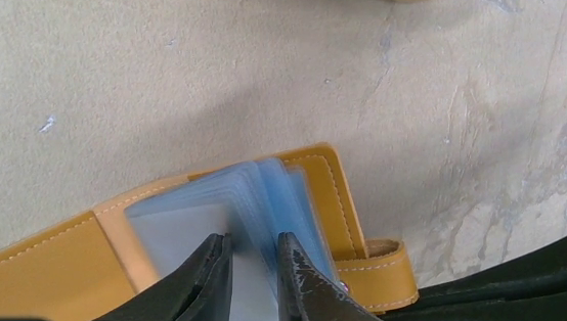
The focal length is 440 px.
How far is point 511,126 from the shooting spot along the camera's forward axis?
0.255 m

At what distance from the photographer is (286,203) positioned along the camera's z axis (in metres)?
0.144

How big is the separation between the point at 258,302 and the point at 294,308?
0.072 m

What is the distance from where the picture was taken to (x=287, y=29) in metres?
0.191

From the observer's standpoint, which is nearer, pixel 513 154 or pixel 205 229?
pixel 205 229

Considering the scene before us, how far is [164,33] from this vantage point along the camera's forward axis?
17.0 centimetres

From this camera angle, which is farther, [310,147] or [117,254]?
[117,254]

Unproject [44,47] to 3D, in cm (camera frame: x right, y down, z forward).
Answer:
(-8.5, -4.0, 15.4)

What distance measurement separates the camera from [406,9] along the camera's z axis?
21.5 cm

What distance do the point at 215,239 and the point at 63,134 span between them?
2.99 inches

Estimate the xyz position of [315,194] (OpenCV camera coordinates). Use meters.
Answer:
(0.011, 0.012, 0.151)

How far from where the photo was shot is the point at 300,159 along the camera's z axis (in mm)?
150

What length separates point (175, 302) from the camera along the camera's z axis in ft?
0.274

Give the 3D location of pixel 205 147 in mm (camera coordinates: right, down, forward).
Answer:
(-33, -5, 183)

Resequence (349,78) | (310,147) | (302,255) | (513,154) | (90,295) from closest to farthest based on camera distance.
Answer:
(302,255), (310,147), (90,295), (349,78), (513,154)

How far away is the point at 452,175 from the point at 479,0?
93 millimetres

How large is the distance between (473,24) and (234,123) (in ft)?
0.461

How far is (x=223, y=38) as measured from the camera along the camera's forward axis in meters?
0.180

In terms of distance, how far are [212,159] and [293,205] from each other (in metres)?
0.055

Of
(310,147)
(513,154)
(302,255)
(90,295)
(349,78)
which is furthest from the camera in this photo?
(513,154)

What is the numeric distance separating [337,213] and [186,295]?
0.248ft

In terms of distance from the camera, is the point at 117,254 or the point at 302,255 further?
the point at 117,254

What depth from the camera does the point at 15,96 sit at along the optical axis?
0.502ft
